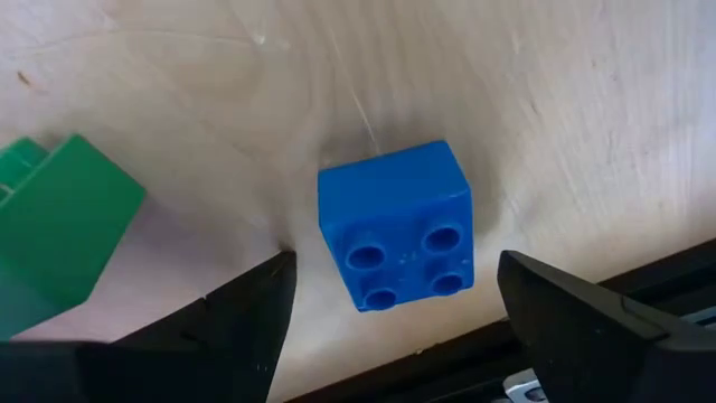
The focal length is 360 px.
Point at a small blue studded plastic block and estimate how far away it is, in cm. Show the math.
Position in the image: (398, 224)
Edges: (329, 247), (472, 210)
Size in pixels = √((472 − 329)² + (247 − 210)²) = 148 px
Physical size ≈ 3.2 cm
Distance = focal length × physical size ÷ size in pixels = 360 × 3.2 ÷ 148 = 7.8 cm
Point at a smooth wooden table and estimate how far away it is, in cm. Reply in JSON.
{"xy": [559, 101], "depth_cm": 8.4}
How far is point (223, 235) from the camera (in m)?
0.10
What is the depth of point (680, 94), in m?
0.09
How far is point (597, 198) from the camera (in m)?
0.11
